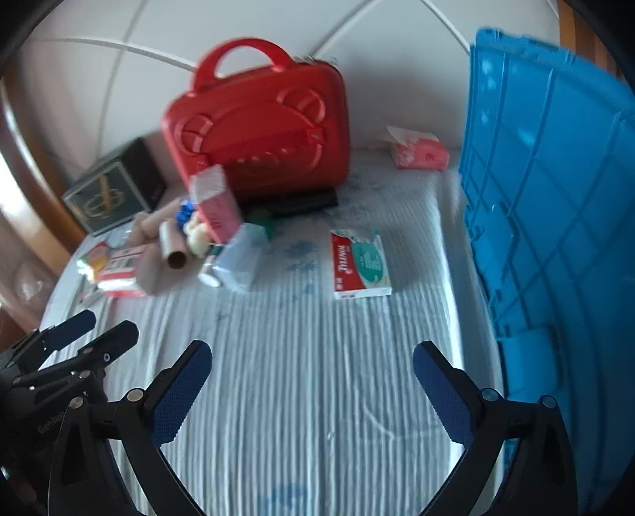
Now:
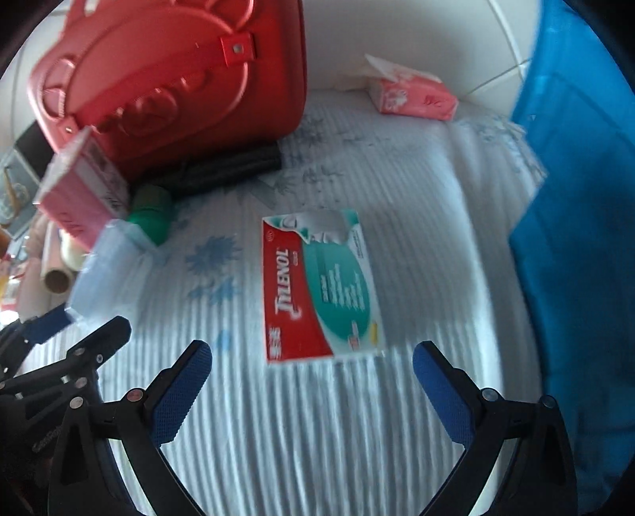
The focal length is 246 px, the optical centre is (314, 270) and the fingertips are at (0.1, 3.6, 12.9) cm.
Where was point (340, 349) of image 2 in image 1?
[369, 285]
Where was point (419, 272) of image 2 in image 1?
[411, 260]
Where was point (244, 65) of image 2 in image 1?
[318, 145]
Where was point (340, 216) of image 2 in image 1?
[370, 231]
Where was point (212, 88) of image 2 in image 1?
[300, 156]
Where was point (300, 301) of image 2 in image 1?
[350, 266]
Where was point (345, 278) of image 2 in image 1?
[371, 257]
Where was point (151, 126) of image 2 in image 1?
[261, 173]
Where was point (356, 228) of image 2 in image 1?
[377, 236]
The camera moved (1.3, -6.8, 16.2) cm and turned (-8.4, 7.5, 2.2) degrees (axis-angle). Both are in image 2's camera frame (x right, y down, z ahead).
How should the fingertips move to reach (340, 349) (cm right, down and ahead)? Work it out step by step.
In image 1: (369, 285)
Lens distortion: small
With the camera's turn undone = (369, 285) rotated by (8.4, -7.5, -2.2) degrees = (336, 247)
Shift in y = 247 − 349 = -102 px
Pixels from centre = 247 − 270 = -23 px
Depth = (focal length × move down − pixels from centre × move ahead) / shift = (246 × (-6.8) − (-23) × 16.2) / (-102) = (-1672.8 − (-372.6)) / (-102) = -1300.2 / (-102) = 12.7 cm
Right of the camera ≈ 1.4 cm
Down from the camera ≈ 4.3 cm
Offset = (right, down, depth) − fingertips = (1.4, 4.3, 12.7) − (0.1, 3.6, 12.9) = (1.3, 0.7, -0.2) cm
Between the fingers? yes
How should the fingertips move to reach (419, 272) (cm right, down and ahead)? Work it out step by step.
In image 1: (411, 260)
Lens distortion: small
With the camera's turn undone = (411, 260) rotated by (8.4, -7.5, -2.2) degrees = (376, 221)
Shift in y = 221 − 272 = -51 px
Pixels from centre = 221 − 270 = -49 px
Depth = (focal length × move down − pixels from centre × move ahead) / shift = (246 × (-6.8) − (-49) × 16.2) / (-51) = (-1672.8 − (-793.8)) / (-51) = -879 / (-51) = 17.2 cm
Right of the camera ≈ 7.9 cm
Down from the camera ≈ 0.2 cm
Offset = (right, down, depth) − fingertips = (7.9, 0.2, 17.2) − (0.1, 3.6, 12.9) = (7.8, -3.4, 4.3) cm
Between the fingers? no
